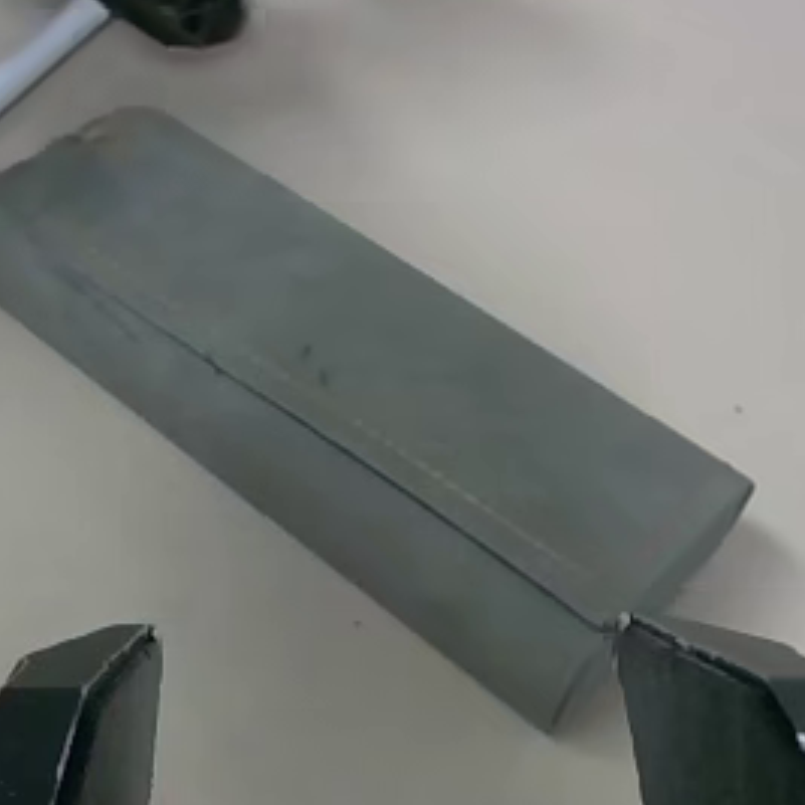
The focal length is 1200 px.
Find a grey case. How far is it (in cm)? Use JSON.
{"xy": [495, 495], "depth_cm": 19.2}
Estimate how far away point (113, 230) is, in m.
0.227
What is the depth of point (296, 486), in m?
0.208
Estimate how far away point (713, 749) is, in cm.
8.3
